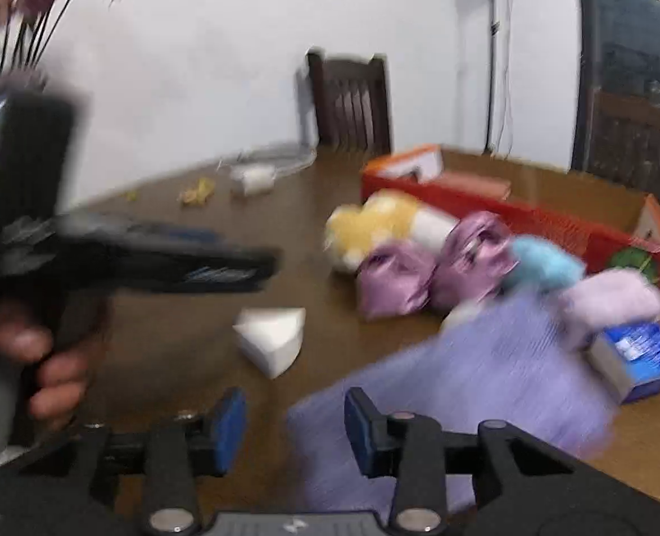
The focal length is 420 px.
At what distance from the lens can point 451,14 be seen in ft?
5.419

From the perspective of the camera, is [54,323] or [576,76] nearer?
[54,323]

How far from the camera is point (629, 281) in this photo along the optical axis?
27.5 centimetres

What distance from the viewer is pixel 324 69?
36.63 inches

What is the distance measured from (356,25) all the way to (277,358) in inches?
46.00

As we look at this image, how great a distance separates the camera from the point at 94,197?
2.085ft

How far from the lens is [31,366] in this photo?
13.8 cm

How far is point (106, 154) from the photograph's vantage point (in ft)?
2.066

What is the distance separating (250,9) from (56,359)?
0.882 metres

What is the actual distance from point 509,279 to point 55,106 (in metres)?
0.303

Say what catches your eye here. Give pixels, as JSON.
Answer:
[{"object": "lilac knitted cloth", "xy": [477, 382]}]

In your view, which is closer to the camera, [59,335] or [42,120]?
[42,120]

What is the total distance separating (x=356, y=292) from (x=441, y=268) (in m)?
0.075

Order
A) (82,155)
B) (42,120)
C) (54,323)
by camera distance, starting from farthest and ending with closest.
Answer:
(82,155) → (54,323) → (42,120)

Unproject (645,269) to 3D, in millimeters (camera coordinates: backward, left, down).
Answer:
(-295, -279, -5)

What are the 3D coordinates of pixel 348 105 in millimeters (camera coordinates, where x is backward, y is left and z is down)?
(-1099, -56, -447)

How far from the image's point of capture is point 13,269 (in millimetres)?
118

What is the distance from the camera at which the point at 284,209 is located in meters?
0.532
